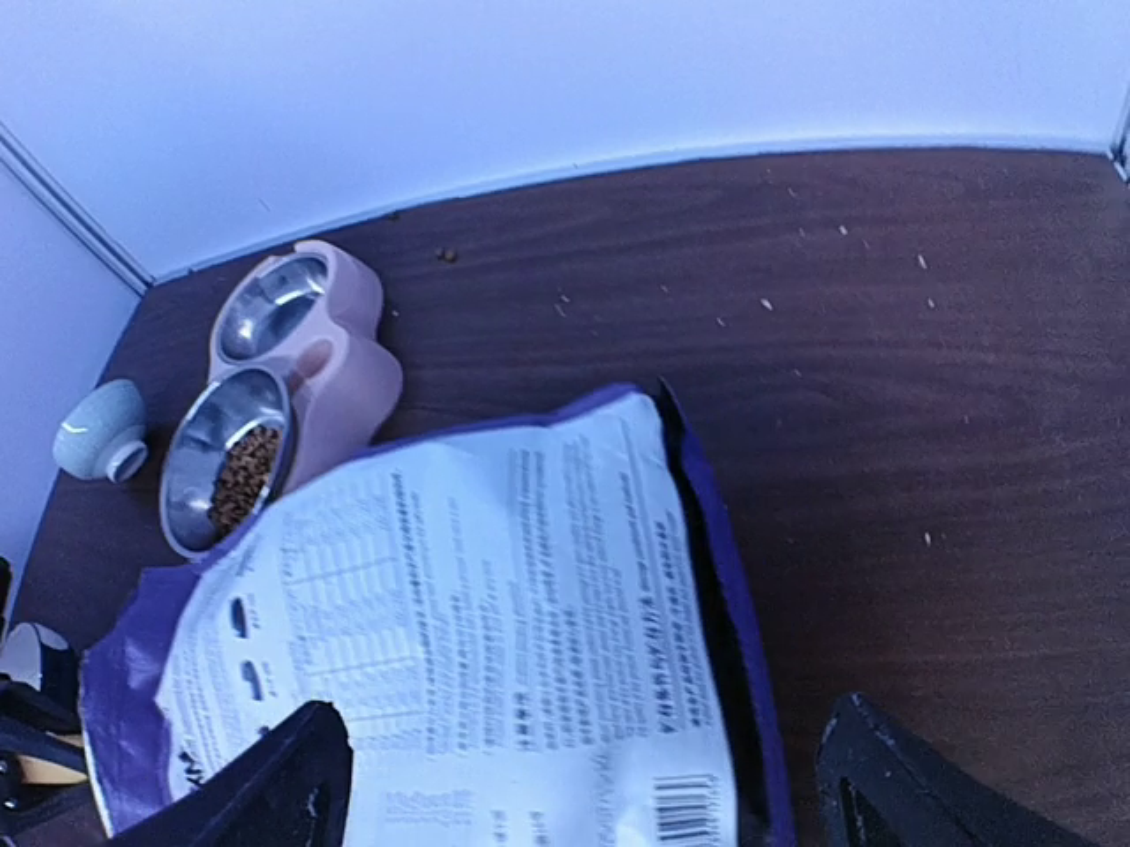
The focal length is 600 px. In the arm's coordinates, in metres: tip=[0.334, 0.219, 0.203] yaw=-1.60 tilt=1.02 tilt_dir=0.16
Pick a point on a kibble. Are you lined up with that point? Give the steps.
Kibble: pixel (249, 463)
Spot straight below the gripper: (667, 748)
Gap right in the picture ≈ -0.280 m
Gap up in the picture ≈ 0.175 m
Picture right, in the arm's axes = (cos(yaw), sin(yaw)) = (cos(-1.60), sin(-1.60)) = (-0.029, -1.000)
Picture up, in the arm's axes = (-sin(yaw), cos(yaw)) = (1.000, -0.029)
Move = gap right · picture right + gap up · picture up = -0.280 · (-0.029, -1.000) + 0.175 · (1.000, -0.029) = (0.183, 0.275) m
Target = tip + move = (0.334, 0.219) + (0.183, 0.275) = (0.517, 0.494) m
Distance to move = √(0.183² + 0.275²) = 0.330 m
Lined up (within 0.02 m)? 0.330 ≥ 0.02, so no
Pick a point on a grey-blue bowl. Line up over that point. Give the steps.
Grey-blue bowl: pixel (249, 397)
Spot straight below the gripper: (667, 748)
Gap right in the picture ≈ -0.288 m
Gap up in the picture ≈ 0.224 m
Picture right, in the arm's axes = (cos(yaw), sin(yaw)) = (cos(-1.60), sin(-1.60)) = (-0.029, -1.000)
Picture up, in the arm's axes = (-sin(yaw), cos(yaw)) = (1.000, -0.029)
Move = gap right · picture right + gap up · picture up = -0.288 · (-0.029, -1.000) + 0.224 · (1.000, -0.029) = (0.232, 0.282) m
Target = tip + move = (0.334, 0.219) + (0.232, 0.282) = (0.566, 0.501) m
Distance to move = √(0.232² + 0.282²) = 0.365 m
Lined up already (within 0.02 m)? 0.365 ≥ 0.02, so no
